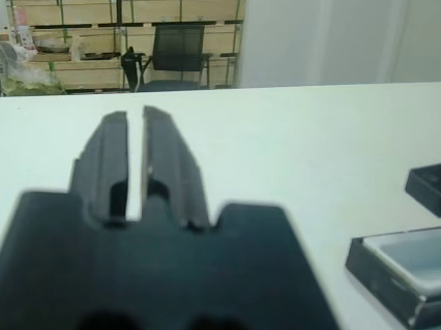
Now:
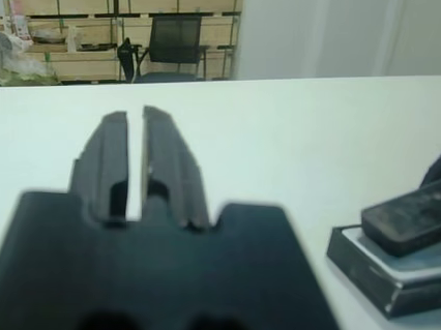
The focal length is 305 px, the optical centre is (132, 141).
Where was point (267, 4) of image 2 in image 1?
[269, 12]
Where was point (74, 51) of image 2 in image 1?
[77, 60]
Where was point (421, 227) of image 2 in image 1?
moved
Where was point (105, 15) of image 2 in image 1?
[108, 24]
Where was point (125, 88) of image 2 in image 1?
[129, 96]
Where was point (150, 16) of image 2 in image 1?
[153, 25]
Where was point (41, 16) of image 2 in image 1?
[46, 26]
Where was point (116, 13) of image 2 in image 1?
[119, 23]
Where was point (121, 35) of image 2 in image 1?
[125, 44]
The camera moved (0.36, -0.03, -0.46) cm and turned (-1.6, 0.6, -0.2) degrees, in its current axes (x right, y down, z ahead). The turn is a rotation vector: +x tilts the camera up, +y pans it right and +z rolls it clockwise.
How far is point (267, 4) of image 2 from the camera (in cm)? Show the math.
Same point in image 1: (269, 12)
Lens distortion: small
Without the rotation = (269, 12) rotated by (1.6, -0.6, 0.2) degrees = (267, 3)
Parallax in y = 3 - 4 = -1 px, too small to triangulate
Depth by eye: about 213.3 cm
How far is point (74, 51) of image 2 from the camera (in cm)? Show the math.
Same point in image 1: (77, 60)
Lens distortion: small
Without the rotation = (77, 60) rotated by (1.6, -0.6, 0.2) degrees = (74, 50)
Parallax in y = 50 - 51 = -1 px, too small to triangulate
Depth by eye: about 237.7 cm
